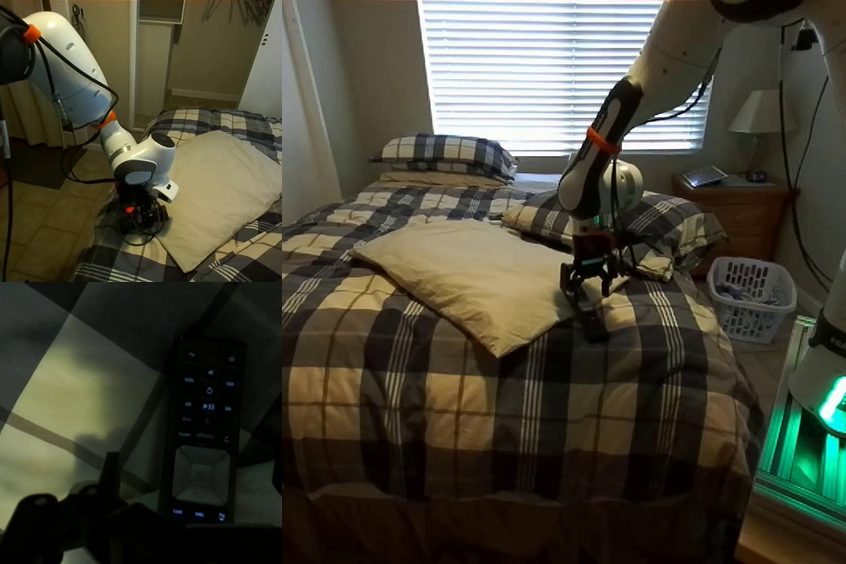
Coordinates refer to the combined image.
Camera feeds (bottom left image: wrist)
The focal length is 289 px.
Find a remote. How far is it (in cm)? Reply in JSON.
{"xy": [204, 428], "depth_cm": 17.5}
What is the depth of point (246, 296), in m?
0.20
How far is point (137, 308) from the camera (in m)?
0.19
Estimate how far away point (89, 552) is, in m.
0.11
